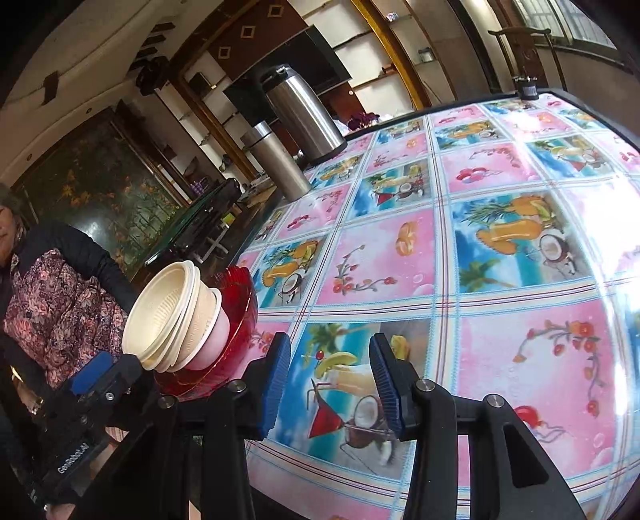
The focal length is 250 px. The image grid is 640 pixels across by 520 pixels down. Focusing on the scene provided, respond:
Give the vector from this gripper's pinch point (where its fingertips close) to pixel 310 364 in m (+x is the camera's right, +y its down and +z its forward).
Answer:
(-0.016, 0.044, 0.084)

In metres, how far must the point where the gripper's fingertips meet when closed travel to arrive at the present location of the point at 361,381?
0.07

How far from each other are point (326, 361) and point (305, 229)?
0.24 meters

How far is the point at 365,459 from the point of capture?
0.13 meters

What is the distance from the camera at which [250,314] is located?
0.818ft

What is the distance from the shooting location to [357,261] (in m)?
0.27

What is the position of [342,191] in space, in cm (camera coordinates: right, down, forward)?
(2.8, -15.1, 42.6)

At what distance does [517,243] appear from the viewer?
17.1cm

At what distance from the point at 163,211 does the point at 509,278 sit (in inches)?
141.73

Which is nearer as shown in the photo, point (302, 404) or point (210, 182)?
point (302, 404)

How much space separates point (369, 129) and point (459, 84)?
174.5 centimetres

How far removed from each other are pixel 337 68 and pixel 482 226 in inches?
91.41

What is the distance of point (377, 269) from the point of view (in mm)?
249

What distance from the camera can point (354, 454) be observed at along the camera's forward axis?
13.7 centimetres

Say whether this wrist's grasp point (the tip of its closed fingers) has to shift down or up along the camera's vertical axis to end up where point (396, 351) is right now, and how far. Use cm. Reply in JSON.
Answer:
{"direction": "down", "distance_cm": 2.2}

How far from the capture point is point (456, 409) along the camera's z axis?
6.7cm

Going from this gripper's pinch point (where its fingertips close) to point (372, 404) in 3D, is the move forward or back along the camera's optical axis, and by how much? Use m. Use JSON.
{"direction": "forward", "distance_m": 0.029}

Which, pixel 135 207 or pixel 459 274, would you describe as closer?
pixel 459 274

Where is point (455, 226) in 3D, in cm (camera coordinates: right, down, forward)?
(13.3, -5.1, 22.7)

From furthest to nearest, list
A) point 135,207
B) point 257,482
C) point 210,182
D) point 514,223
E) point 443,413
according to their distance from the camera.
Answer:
1. point 210,182
2. point 135,207
3. point 514,223
4. point 257,482
5. point 443,413

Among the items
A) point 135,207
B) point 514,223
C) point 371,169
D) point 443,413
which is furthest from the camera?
point 135,207

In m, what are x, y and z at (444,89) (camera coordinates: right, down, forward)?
(1.044, -1.648, 1.523)

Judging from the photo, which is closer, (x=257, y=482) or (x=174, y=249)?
(x=257, y=482)

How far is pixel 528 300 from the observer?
13.8cm

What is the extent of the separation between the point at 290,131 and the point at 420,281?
0.58m

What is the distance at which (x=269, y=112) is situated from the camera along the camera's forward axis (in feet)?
7.10

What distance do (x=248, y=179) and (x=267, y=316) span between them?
10.227 ft
